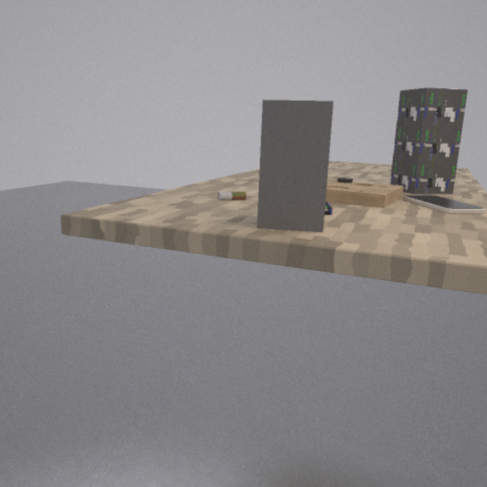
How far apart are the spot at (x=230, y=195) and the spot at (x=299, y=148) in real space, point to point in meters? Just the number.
0.260

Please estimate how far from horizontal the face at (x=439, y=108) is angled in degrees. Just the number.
90

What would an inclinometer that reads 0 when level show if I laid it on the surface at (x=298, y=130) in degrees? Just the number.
90

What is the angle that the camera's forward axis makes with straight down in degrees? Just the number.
76

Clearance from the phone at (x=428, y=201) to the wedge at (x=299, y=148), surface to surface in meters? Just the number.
0.226

